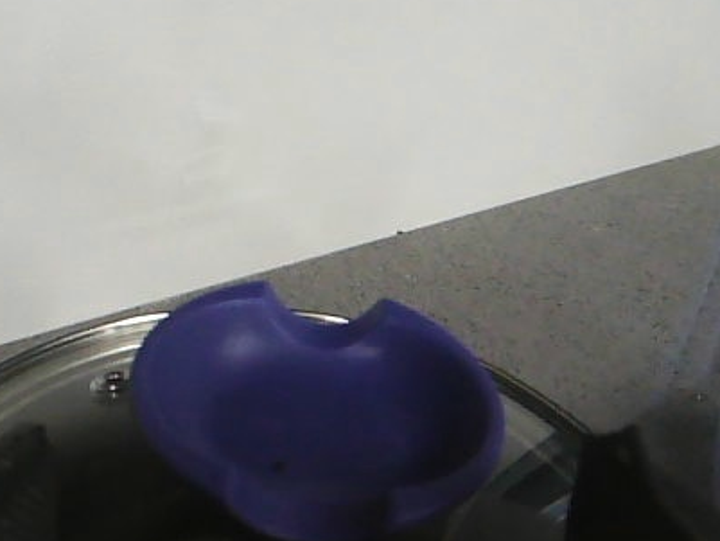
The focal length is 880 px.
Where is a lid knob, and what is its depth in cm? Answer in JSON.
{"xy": [320, 419], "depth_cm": 15.2}
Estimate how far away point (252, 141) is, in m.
0.456
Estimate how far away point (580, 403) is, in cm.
43.6
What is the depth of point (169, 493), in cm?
21.2
